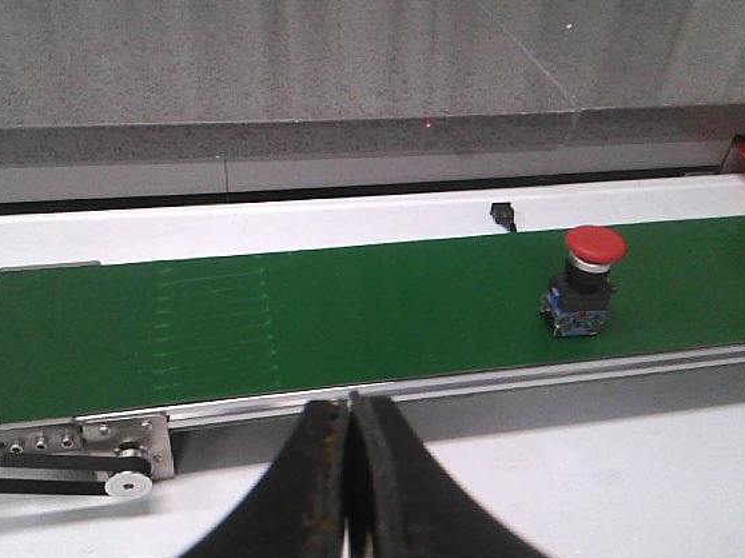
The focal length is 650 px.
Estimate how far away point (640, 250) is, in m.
0.54
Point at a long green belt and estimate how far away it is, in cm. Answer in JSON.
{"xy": [75, 341], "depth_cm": 44.4}
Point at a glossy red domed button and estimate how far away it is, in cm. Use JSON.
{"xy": [598, 246], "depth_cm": 44.1}
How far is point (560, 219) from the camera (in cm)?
69.9
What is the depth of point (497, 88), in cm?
70.9
